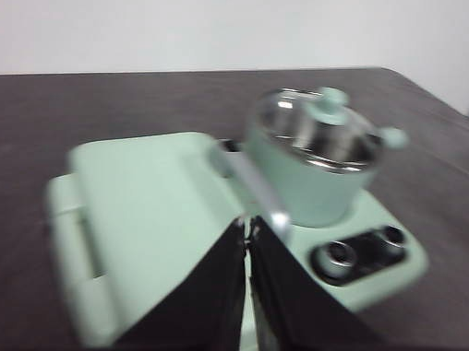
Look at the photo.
In which direction and by how much should the end effector translate sideways to align with the steamer @ (x=315, y=162) in m? Roughly is fine.
Answer: 0.07 m to the right
